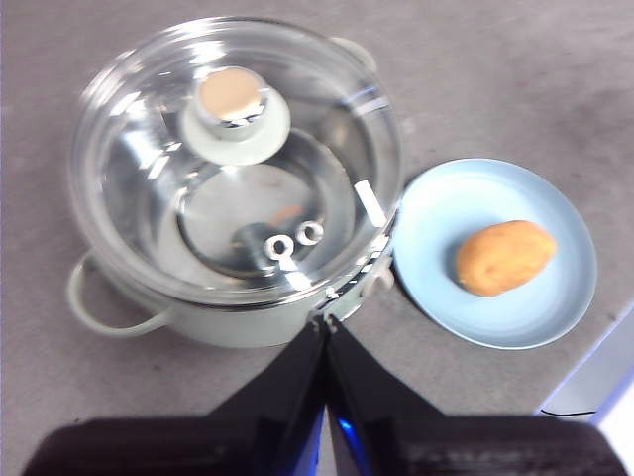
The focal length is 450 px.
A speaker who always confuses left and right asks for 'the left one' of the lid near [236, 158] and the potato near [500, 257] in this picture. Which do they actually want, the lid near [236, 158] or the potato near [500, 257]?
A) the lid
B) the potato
B) the potato
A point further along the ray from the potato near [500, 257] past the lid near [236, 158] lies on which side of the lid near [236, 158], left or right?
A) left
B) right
A) left
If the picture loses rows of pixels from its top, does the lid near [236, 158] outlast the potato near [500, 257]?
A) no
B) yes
A) no
